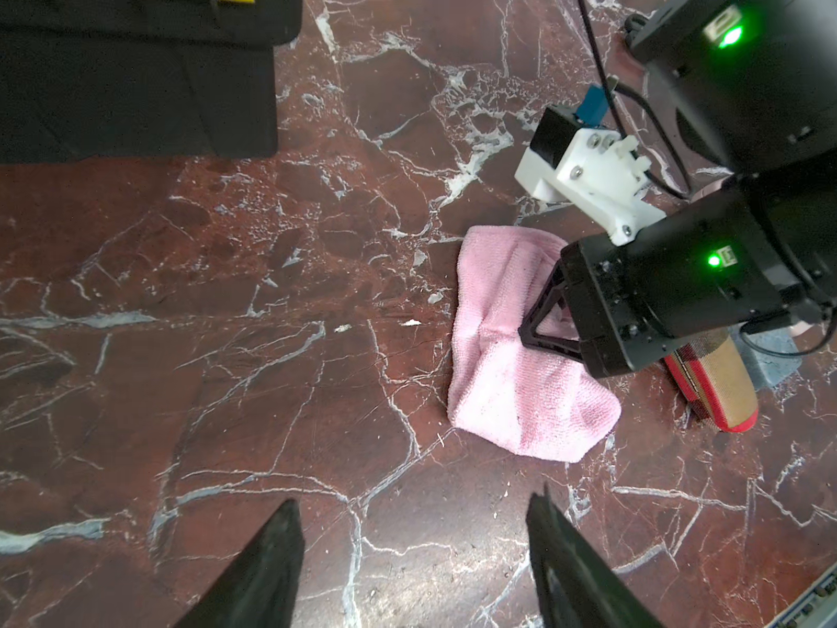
**Question:** whats the distance to the pink cloth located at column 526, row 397 from the gripper fingers
Answer in cm.
**Answer:** 18.8

